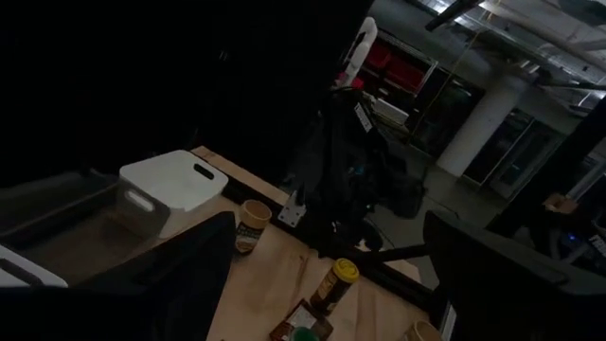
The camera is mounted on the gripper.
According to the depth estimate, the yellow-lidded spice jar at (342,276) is 54.7 cm from the camera.
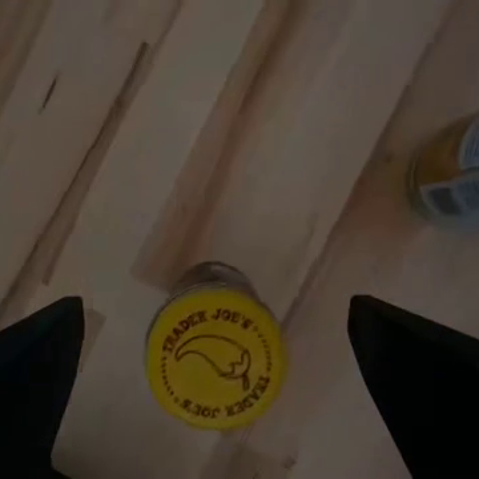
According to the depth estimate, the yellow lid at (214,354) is 14.6 cm from the camera.
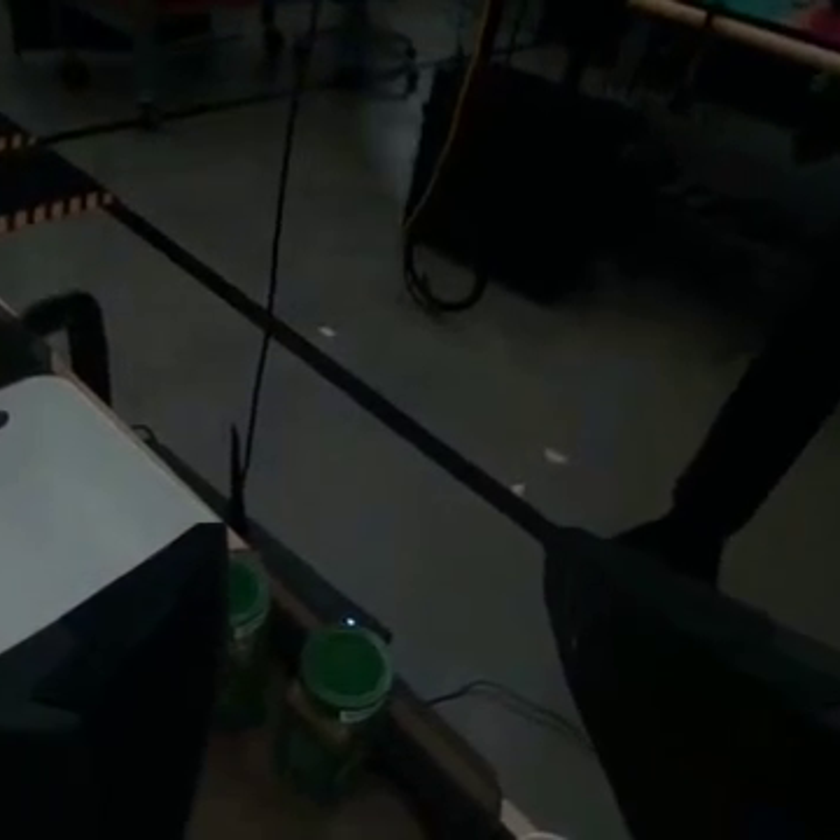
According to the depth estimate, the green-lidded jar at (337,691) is 34.6 cm from the camera.
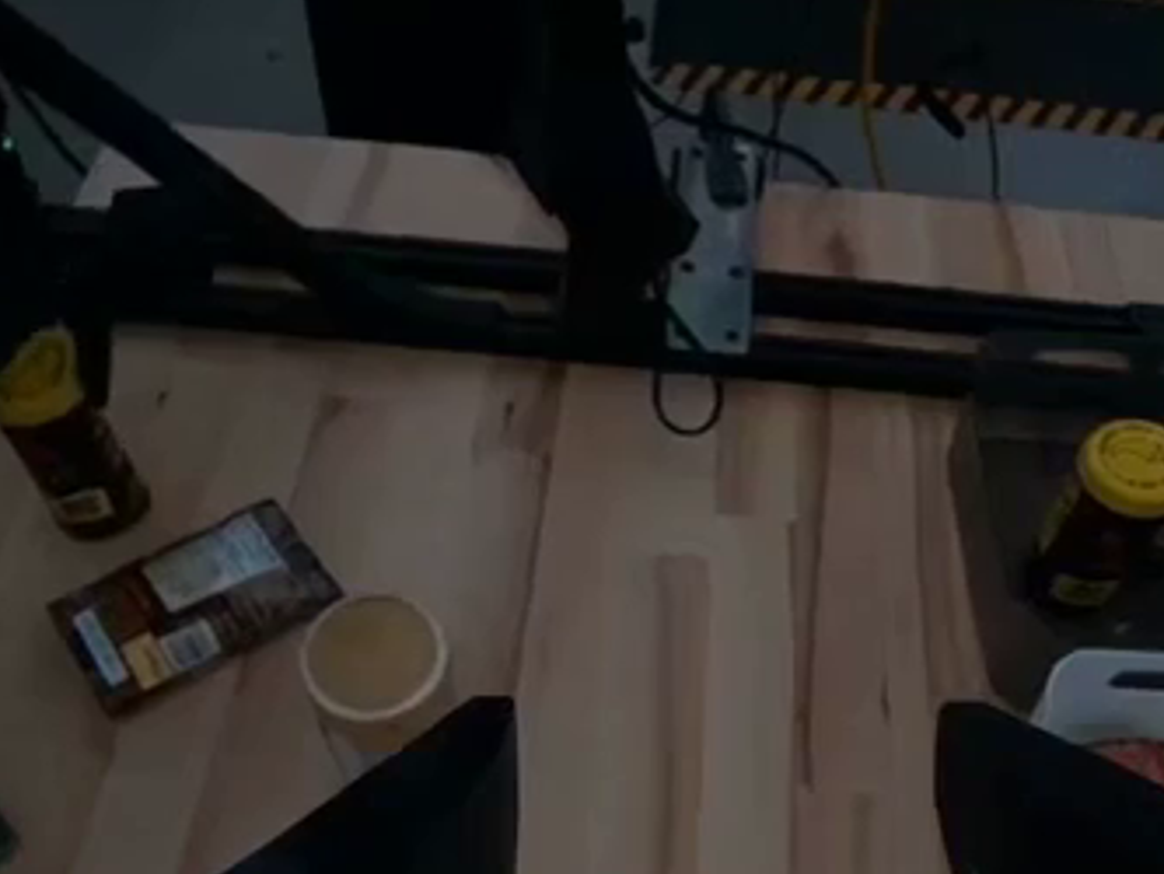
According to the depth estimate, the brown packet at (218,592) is 57.4 cm from the camera.
